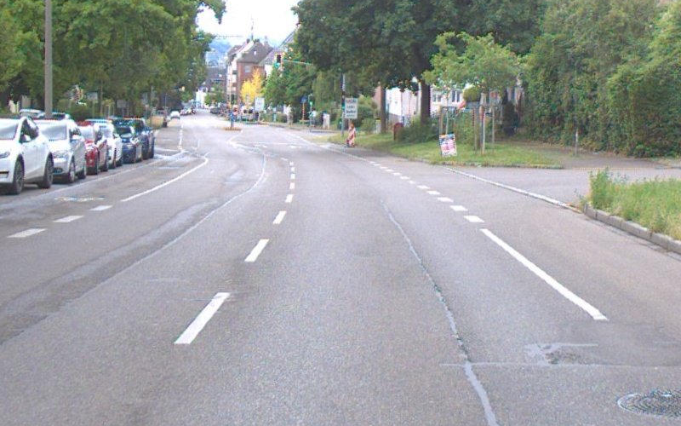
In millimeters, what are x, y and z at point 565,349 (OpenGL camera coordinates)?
(1601, -927, -9785)

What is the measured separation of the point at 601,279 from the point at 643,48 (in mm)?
38028

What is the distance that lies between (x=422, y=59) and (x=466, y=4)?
4.04 meters

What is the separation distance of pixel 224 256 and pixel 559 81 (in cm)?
4596

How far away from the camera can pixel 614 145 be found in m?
52.7

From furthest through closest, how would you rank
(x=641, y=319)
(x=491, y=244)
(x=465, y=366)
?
1. (x=491, y=244)
2. (x=641, y=319)
3. (x=465, y=366)

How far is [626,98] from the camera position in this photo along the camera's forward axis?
48449 mm

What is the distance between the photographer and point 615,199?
23297 millimetres

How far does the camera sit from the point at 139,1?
5544 centimetres

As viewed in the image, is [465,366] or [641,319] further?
[641,319]

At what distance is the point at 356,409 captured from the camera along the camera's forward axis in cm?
755

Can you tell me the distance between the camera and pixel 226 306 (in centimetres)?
1192

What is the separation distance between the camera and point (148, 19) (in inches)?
2225

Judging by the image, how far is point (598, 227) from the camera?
20.8m

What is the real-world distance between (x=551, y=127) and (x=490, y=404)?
5675 cm

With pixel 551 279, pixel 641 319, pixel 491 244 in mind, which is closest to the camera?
pixel 641 319

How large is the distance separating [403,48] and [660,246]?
51.4m

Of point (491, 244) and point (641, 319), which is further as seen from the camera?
point (491, 244)

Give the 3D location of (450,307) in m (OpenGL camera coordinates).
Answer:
(0.96, -0.78, -11.93)

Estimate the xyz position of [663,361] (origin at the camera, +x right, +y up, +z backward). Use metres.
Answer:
(2.15, -0.94, -9.12)

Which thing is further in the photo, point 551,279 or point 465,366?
point 551,279

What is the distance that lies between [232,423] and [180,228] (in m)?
13.8

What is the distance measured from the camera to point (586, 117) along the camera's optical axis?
5632 cm
